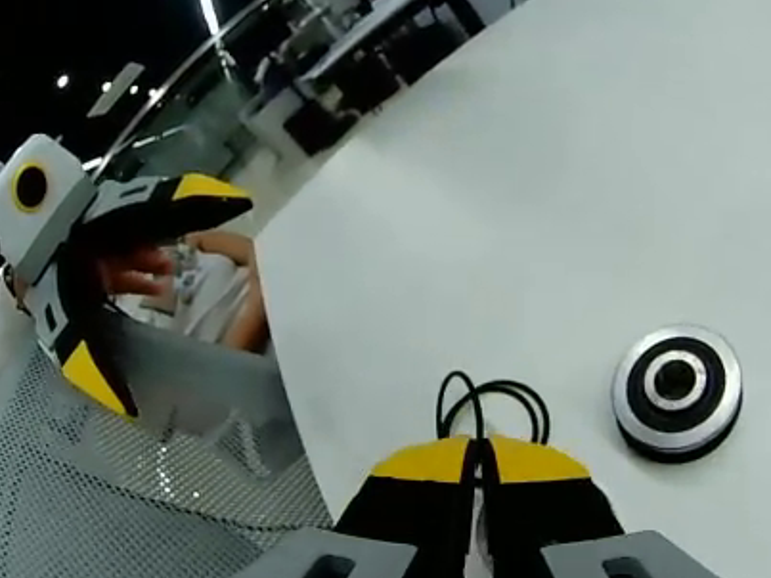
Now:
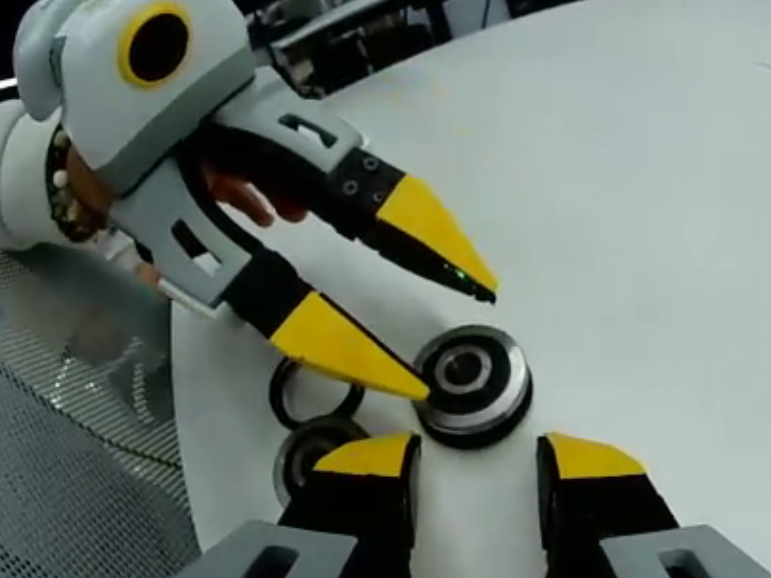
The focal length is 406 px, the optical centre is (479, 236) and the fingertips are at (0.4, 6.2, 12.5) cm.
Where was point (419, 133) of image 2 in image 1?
[474, 131]
